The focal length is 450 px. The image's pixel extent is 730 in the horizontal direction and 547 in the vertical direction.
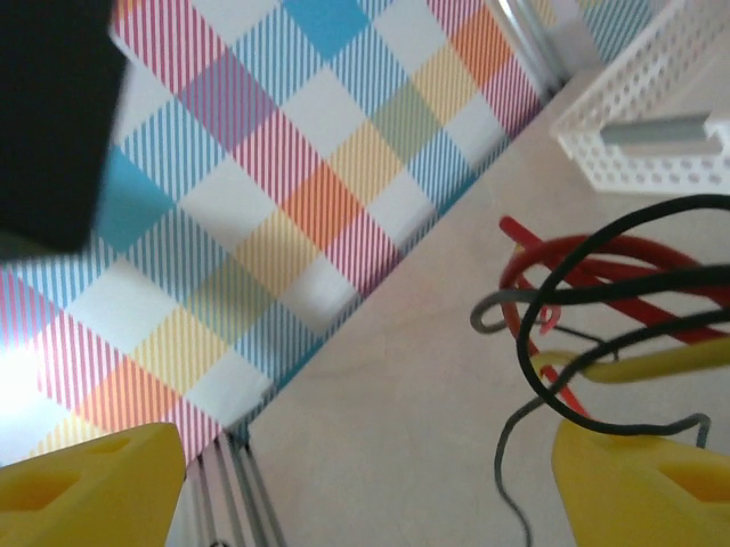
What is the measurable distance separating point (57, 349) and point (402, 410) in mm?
398

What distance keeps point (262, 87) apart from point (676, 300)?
1.596 ft

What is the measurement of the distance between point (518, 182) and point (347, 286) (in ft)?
0.875

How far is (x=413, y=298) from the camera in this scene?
526 millimetres

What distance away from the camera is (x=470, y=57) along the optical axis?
665 mm

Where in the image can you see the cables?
[605,274]

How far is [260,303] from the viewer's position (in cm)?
59.5

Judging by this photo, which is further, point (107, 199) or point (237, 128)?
point (237, 128)

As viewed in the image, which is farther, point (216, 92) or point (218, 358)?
point (218, 358)

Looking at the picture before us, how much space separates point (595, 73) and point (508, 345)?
484 millimetres

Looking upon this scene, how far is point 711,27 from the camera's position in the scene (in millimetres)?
454

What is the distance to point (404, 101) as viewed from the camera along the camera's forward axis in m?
0.632

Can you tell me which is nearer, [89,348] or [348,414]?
[348,414]

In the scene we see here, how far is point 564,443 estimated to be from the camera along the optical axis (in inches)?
3.54

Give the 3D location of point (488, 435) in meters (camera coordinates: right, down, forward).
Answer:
(0.094, 0.117, 0.325)

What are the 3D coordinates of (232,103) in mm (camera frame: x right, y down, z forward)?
(-154, -208, 539)

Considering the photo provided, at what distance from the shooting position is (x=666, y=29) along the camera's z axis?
436mm

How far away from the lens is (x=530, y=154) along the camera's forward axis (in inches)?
23.09
